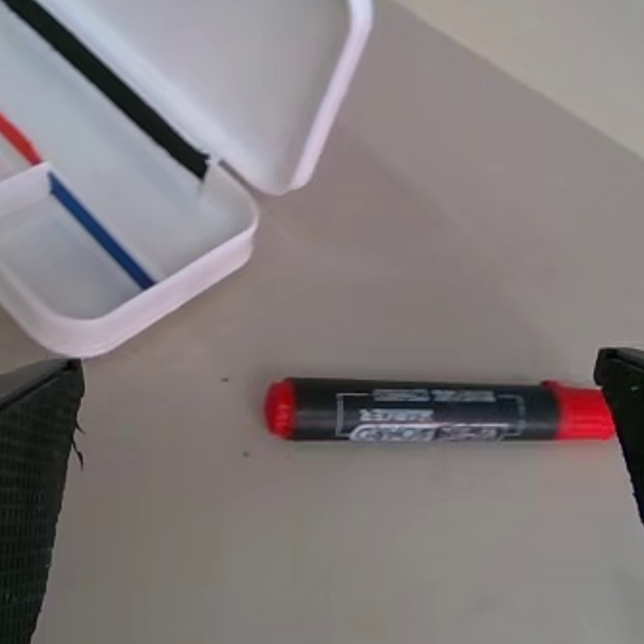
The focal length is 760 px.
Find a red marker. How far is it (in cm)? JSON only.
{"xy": [438, 411], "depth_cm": 24.6}
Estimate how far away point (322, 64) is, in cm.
23.3
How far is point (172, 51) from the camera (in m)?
0.275
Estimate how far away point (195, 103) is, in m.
0.281
